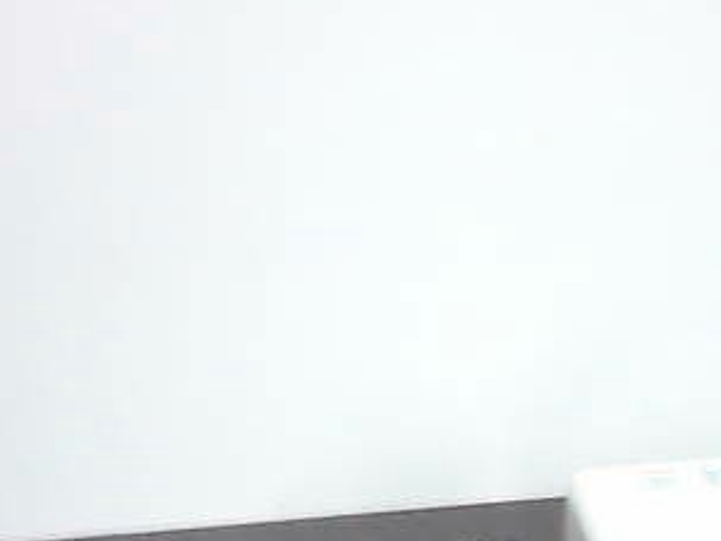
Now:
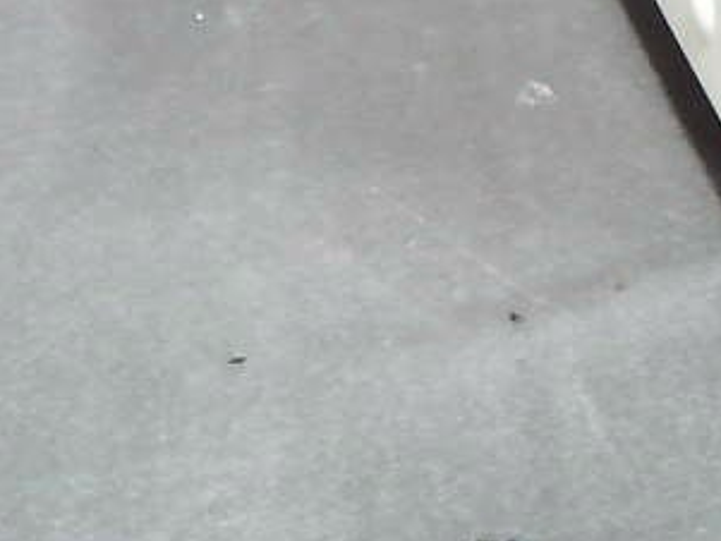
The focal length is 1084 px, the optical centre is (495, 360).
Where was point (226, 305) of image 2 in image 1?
out of view
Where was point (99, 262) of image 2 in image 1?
out of view
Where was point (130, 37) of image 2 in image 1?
out of view
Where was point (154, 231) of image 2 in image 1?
out of view
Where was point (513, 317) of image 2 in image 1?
out of view
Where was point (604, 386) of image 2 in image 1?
out of view
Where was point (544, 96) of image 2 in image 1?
out of view
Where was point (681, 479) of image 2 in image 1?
out of view
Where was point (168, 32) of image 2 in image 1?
out of view
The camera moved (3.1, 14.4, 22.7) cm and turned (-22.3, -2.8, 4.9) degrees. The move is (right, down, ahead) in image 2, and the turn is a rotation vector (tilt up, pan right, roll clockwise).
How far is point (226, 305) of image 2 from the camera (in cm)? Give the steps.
Match in image 1: out of view, so can't triangulate
Estimated depth: about 29.8 cm
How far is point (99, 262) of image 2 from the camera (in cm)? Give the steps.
Match in image 1: out of view, so can't triangulate
Estimated depth: about 31.6 cm
